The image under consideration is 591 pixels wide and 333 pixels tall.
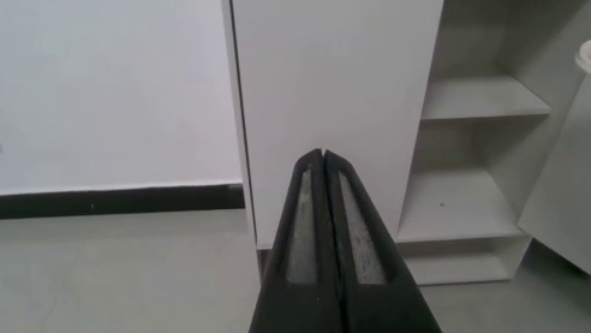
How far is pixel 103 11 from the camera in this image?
62.9 cm

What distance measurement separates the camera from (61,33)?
2.098 feet

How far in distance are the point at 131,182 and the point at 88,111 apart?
163 millimetres

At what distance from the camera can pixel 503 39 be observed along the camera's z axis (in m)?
0.68

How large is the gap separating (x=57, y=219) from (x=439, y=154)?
80.5cm

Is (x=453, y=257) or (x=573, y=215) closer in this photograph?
(x=573, y=215)

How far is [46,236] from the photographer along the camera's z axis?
782mm

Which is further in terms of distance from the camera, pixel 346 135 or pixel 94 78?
pixel 94 78

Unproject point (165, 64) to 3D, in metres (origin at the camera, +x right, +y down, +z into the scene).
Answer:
(-0.227, -0.176, 0.678)

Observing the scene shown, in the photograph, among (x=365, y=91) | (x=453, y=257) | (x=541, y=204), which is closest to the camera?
(x=365, y=91)

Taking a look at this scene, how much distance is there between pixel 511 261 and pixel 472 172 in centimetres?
17.5

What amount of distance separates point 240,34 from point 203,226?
1.597ft

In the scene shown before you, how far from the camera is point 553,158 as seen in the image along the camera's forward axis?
0.55 m

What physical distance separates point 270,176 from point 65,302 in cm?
46.5

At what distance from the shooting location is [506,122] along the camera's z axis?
26.77 inches

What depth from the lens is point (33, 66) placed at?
664 millimetres

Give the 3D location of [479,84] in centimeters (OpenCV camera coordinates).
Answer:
(29.8, -13.2, 63.9)

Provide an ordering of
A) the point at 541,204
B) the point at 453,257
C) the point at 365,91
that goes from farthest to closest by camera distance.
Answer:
the point at 453,257 → the point at 541,204 → the point at 365,91

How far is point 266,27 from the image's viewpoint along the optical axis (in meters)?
0.41

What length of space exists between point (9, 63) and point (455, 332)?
34.76 inches

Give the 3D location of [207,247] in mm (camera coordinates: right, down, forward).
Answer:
(-176, 160, 766)

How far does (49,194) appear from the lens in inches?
31.06
